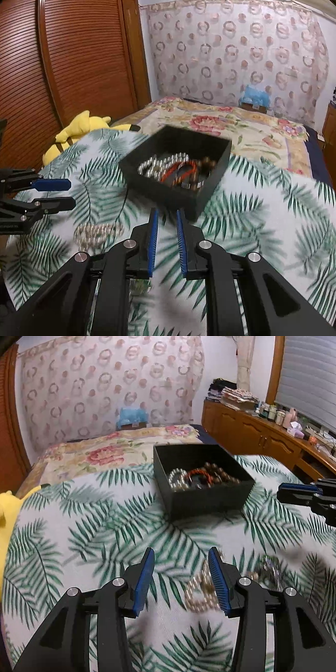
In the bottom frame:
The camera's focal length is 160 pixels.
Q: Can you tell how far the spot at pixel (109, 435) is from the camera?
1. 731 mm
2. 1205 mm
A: 2
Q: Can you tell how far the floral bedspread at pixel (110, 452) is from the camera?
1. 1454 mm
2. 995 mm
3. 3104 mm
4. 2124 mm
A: 2
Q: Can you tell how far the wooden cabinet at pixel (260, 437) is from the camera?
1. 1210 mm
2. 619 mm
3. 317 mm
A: 1
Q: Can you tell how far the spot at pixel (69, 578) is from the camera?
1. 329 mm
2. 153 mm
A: 2
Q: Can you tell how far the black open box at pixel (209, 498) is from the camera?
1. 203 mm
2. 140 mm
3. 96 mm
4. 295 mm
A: 1
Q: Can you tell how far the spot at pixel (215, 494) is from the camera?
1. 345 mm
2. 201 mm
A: 2
